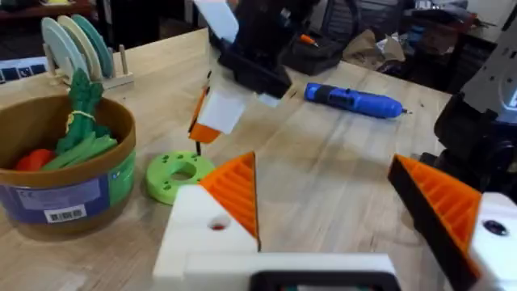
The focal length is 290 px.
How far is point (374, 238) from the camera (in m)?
0.365
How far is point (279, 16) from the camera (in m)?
0.233
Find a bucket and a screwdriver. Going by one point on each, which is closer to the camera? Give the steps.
Bucket: at (63, 201), depth ≈ 26.4 cm
Screwdriver: at (376, 105), depth ≈ 61.0 cm
Depths: 26.4 < 61.0
Answer: bucket
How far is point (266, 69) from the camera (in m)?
0.235
